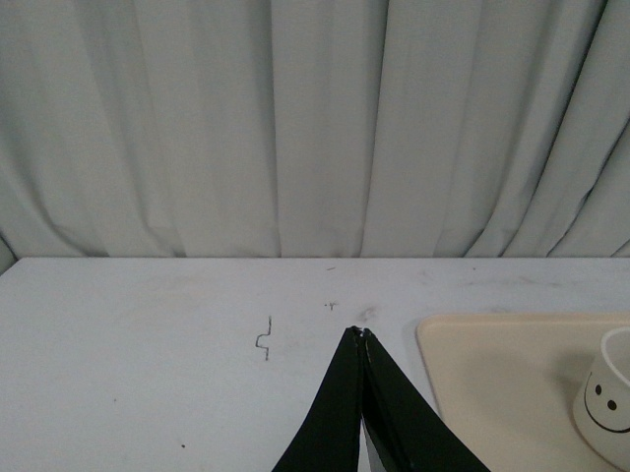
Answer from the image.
<question>distance from camera to the surface at (436, 359)? Round it.</question>
<answer>Approx. 42 cm</answer>
<question>Point to a mug.</question>
<answer>(609, 398)</answer>
